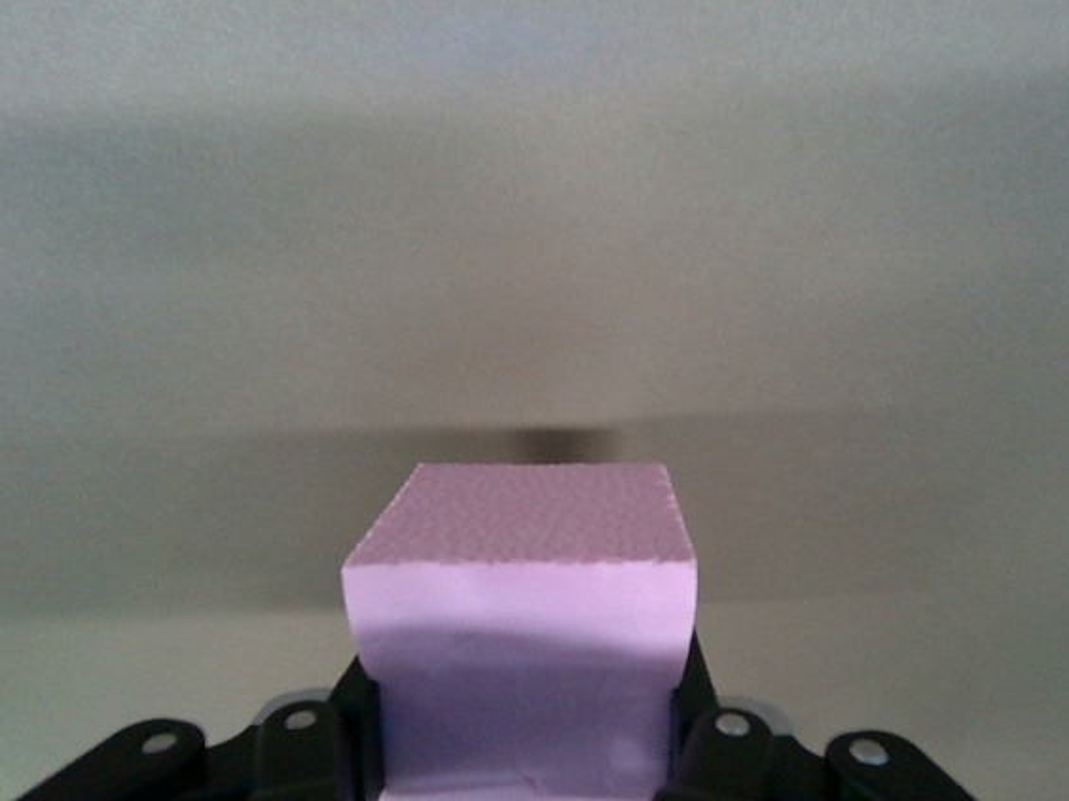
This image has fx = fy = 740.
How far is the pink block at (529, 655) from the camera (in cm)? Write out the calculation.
Physical span ≈ 5.4 cm
Edge pixels: (359, 655), (687, 655)
Apparent span = 687 − 359 = 328 px
Depth = focal length × physical span / apparent span = 740 × 5.4 / 328 = 12.2 cm
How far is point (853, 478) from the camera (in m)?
0.209
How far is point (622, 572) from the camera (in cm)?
11.7
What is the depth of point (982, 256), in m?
0.180
